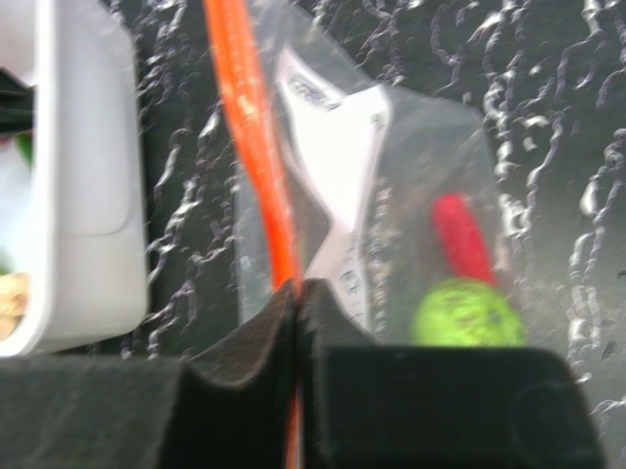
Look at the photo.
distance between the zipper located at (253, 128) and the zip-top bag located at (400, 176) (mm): 257
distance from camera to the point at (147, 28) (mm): 535
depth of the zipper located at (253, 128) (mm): 129
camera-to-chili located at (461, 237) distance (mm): 343
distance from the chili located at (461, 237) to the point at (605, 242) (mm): 104
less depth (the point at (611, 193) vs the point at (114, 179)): point at (611, 193)
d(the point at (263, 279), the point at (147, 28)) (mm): 368
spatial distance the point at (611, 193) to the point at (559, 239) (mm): 51
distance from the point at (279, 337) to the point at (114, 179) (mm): 374
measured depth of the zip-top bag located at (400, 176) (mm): 367
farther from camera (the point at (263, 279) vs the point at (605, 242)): point at (263, 279)
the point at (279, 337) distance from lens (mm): 96
